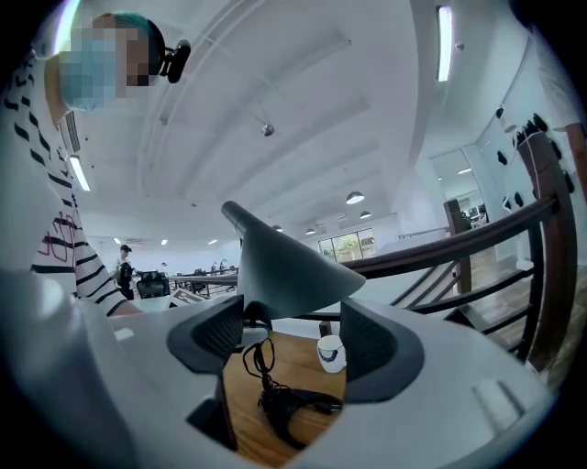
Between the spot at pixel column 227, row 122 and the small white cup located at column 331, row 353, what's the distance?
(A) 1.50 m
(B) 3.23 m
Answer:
B
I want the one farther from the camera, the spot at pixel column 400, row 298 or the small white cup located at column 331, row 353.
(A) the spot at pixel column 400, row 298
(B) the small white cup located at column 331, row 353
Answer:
A
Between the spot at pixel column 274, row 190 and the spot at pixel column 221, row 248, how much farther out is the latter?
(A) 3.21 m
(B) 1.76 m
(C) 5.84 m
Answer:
B
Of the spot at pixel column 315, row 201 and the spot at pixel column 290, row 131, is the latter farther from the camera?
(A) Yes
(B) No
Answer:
B
